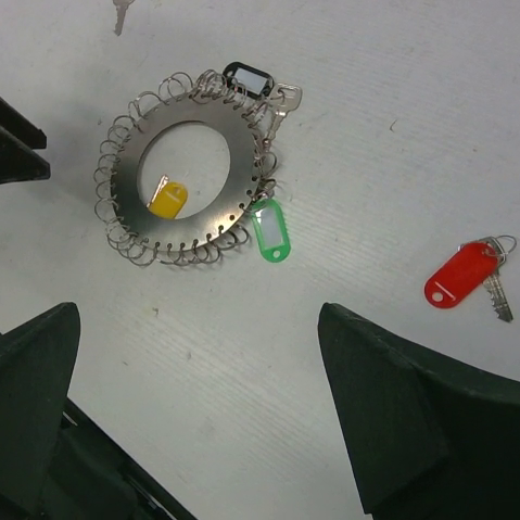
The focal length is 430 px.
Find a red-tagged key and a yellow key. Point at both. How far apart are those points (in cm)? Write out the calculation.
Red-tagged key: pixel (472, 265), depth ≈ 26.2 cm
Yellow key: pixel (170, 198), depth ≈ 35.2 cm
Gap in the image plane ≈ 20.1 cm
Depth gap = 35.2 - 26.2 = 9.0 cm
Total distance = √(gap in the image plane² + depth gap²) = √(20.1² + 9.0²) = 22.0 cm
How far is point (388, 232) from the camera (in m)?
0.287
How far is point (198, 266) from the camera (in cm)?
33.7
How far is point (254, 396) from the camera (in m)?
0.303
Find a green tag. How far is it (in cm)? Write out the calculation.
Position in the image: (267, 216)
Edge pixels: (263, 200), (278, 262)
Size in pixels = √((278 - 263)² + (262 - 200)²) = 64 px
True size ≈ 4.8 cm
Distance from the camera = focal length × true size / size in pixels = 430 × 4.8 / 64 = 32.2 cm
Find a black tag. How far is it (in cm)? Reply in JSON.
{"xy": [257, 81], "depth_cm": 34.2}
